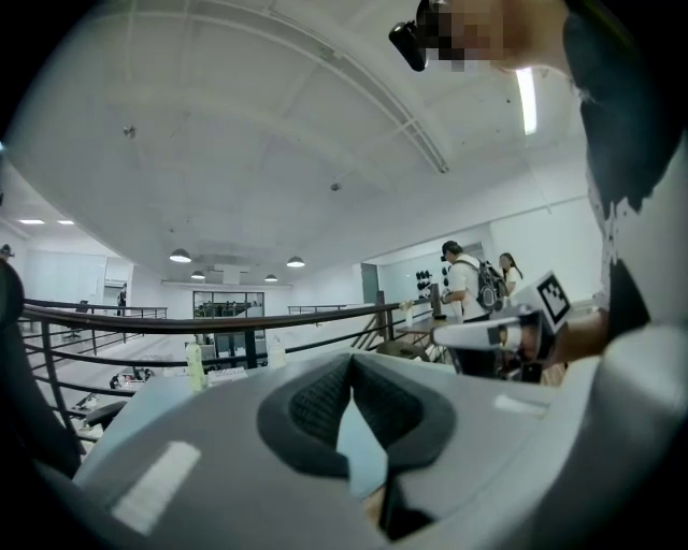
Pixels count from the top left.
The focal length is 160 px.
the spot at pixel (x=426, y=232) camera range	3.158 m
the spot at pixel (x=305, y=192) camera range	3.529 m
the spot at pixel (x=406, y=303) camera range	1.817 m
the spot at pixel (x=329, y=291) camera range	5.627 m
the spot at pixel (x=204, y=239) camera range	4.492 m
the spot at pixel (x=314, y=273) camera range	6.020 m
